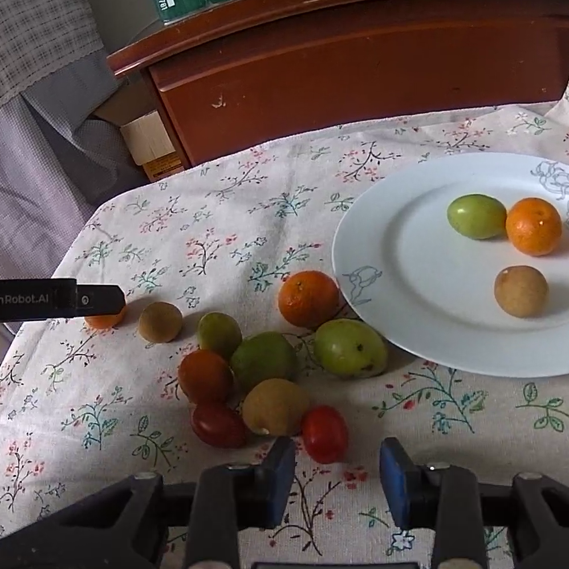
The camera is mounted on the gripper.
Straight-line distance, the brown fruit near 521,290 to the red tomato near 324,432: 0.113 m.
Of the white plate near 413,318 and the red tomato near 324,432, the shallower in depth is the red tomato.
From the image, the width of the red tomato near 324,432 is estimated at 0.021 m.
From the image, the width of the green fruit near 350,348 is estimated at 0.036 m.
